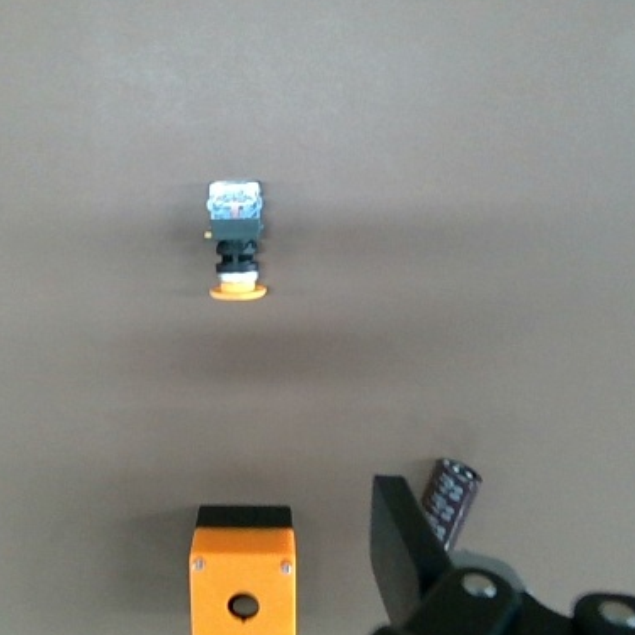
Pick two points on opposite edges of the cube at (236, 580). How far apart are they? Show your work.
Real span ≈ 7.3 cm
Edge pixels: (188, 580), (296, 580)
Apparent span = 296 - 188 = 108 px
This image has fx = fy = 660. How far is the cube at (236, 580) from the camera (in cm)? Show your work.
Distance = focal length · real span / apparent span = 660 · 7.3 / 108 = 44.6 cm
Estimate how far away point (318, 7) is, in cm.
43.3
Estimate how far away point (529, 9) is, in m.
0.427
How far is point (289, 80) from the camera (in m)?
0.442
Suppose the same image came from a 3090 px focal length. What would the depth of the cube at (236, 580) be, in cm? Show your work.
Distance = focal length · real span / apparent span = 3090 · 7.3 / 108 = 208.9 cm
